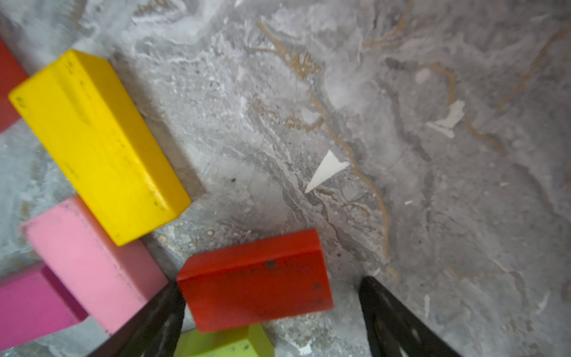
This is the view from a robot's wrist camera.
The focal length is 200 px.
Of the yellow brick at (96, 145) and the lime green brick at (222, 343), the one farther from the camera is the lime green brick.
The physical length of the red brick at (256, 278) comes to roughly 59 millimetres.
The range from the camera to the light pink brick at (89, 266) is 81 millimetres.
